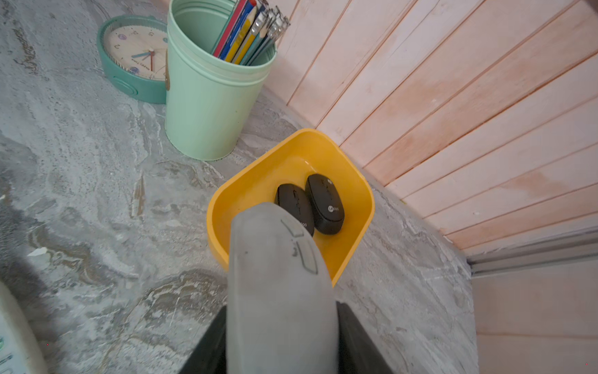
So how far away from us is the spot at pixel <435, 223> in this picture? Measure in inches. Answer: 21.8
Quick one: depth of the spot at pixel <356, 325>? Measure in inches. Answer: 3.1
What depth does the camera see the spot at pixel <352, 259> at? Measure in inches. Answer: 15.1
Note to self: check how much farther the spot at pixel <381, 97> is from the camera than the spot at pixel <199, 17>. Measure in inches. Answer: 6.4
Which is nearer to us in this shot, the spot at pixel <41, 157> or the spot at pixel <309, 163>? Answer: spot at pixel <41, 157>
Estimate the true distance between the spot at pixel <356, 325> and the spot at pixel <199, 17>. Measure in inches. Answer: 11.7
